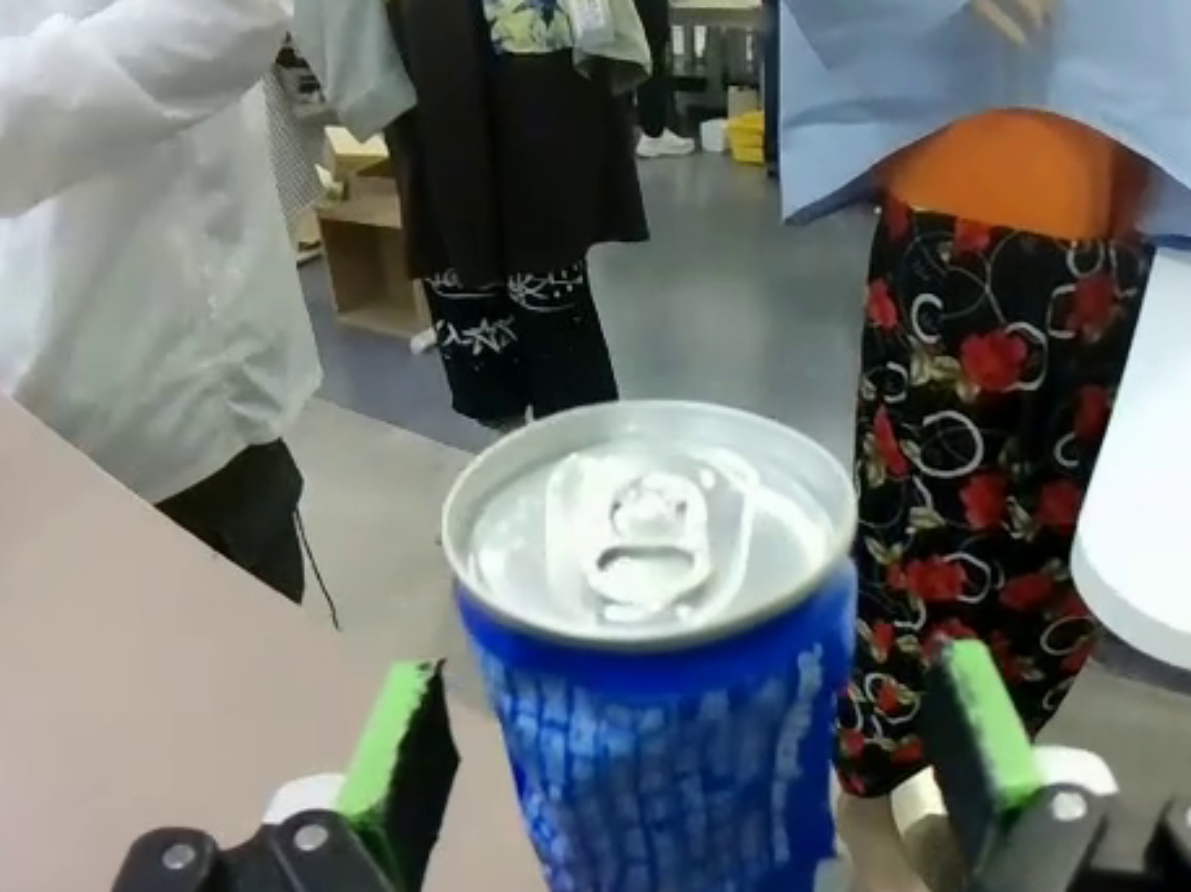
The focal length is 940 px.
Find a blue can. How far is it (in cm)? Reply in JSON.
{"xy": [659, 724], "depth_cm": 10.0}
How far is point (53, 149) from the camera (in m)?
0.45
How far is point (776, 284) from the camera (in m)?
2.83
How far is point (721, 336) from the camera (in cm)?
251.8
